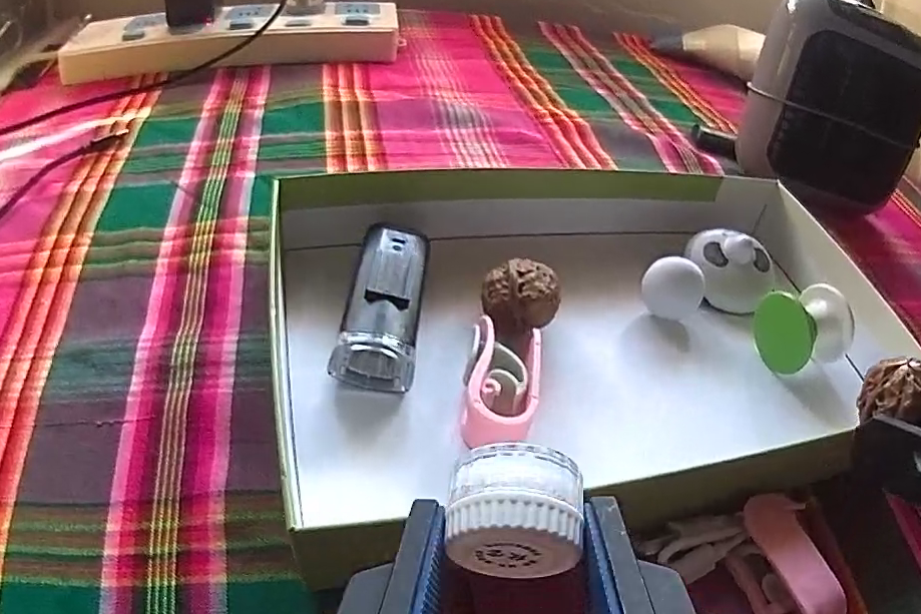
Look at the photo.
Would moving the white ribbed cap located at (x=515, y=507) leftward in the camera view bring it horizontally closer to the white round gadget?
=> No
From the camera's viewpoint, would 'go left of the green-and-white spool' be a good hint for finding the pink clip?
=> Yes
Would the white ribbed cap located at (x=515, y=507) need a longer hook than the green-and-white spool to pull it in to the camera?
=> No
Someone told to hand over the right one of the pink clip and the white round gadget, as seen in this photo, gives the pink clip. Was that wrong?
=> Yes
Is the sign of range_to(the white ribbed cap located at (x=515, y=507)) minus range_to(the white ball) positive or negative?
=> Negative
